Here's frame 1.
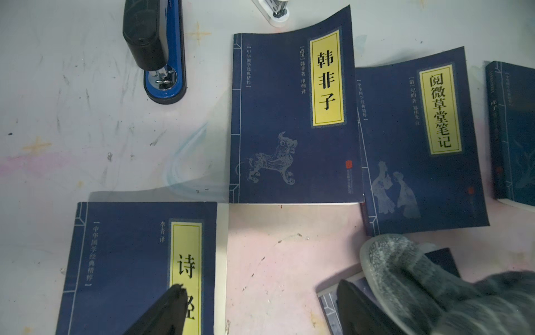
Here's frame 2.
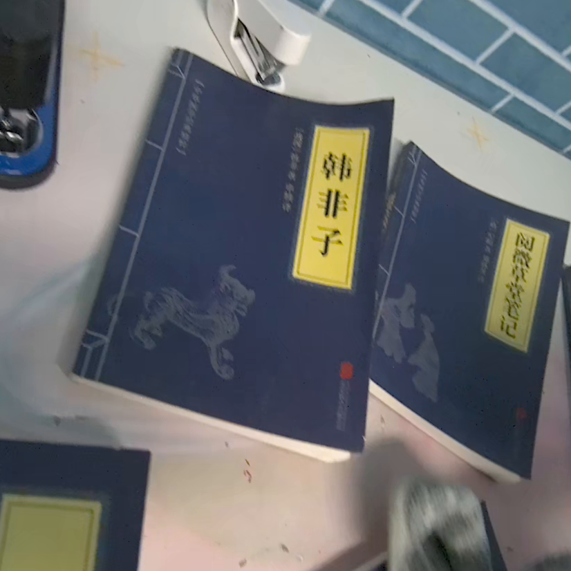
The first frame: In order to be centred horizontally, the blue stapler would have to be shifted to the right.
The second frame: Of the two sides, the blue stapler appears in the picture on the left.
